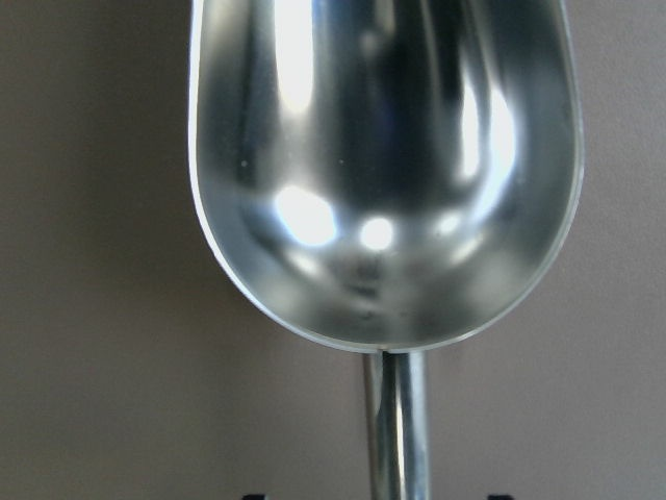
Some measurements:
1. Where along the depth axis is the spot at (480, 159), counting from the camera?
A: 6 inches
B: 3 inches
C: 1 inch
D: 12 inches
A
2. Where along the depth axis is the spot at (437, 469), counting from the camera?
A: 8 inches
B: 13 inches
A
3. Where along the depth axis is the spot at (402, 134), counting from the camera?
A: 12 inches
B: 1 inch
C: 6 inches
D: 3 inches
C
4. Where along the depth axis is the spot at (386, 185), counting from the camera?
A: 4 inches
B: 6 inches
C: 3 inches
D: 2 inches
B
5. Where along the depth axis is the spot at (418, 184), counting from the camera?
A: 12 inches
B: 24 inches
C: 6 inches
C
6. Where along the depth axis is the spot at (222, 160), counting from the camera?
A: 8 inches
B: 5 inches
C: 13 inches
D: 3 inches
B
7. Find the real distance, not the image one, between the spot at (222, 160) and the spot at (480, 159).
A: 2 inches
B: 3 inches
B
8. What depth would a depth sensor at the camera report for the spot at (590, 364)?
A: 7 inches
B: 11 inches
A
